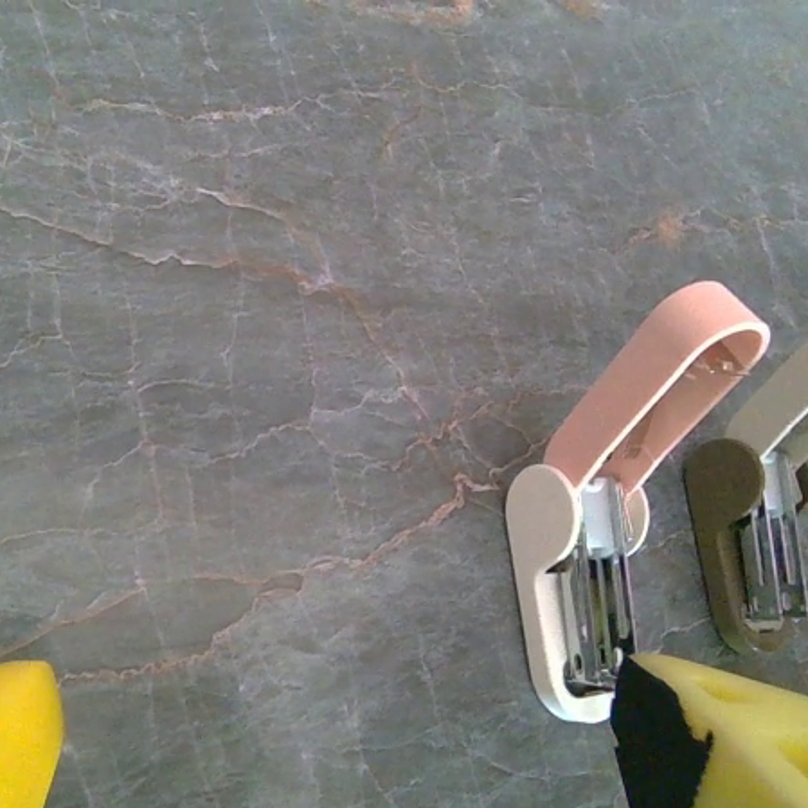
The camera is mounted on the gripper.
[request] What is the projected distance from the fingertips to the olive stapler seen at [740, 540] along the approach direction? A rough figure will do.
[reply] Around 11 centimeters to go.
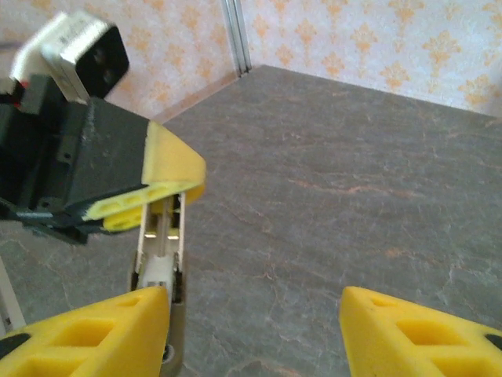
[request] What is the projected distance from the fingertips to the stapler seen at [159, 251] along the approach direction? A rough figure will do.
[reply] Around 6 centimeters to go.
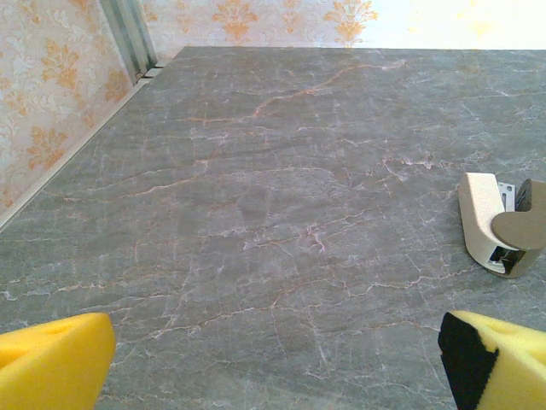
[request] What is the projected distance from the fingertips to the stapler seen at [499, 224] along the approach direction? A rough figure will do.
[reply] Around 9 centimeters to go.
